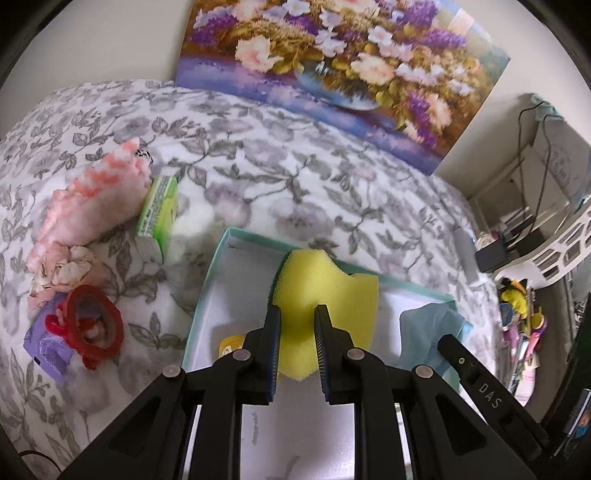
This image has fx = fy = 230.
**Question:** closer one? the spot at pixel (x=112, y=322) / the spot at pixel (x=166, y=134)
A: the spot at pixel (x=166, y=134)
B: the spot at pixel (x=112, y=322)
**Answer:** B

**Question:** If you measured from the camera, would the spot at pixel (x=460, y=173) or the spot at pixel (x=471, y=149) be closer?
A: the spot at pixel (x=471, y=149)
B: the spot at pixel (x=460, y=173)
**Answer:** A

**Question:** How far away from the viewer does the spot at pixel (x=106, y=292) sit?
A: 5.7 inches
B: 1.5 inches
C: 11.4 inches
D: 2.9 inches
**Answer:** A

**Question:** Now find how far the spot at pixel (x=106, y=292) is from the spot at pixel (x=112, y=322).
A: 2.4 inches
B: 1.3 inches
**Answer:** B

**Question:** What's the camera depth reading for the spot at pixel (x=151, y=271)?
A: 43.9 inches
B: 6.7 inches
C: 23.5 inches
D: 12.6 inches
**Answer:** B

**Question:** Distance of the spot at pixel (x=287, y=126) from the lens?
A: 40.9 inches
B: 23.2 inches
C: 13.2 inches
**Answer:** C

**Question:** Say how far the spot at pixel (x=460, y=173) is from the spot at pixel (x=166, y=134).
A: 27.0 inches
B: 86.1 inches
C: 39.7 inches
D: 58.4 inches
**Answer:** A

